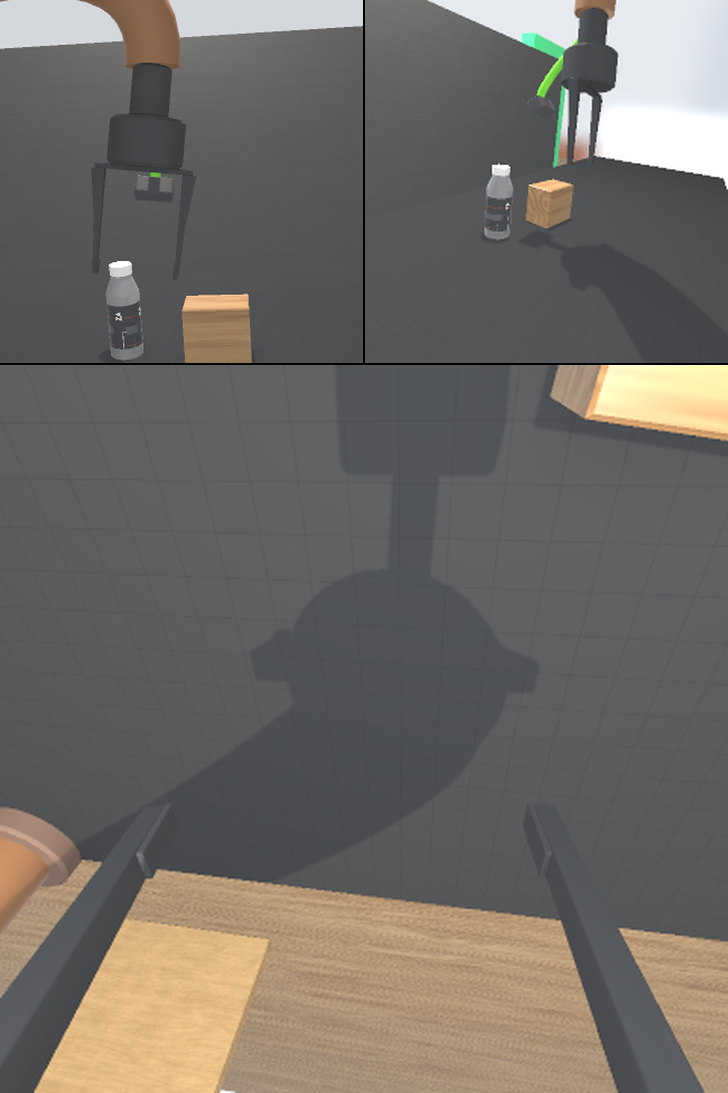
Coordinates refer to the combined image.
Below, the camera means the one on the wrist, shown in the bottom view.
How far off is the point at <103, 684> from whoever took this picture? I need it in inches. 12
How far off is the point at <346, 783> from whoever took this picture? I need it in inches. 13
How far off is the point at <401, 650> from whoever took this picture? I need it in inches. 10
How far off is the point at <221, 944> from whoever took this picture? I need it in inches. 78
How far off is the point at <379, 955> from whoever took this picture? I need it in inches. 75
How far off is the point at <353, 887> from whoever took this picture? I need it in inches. 16
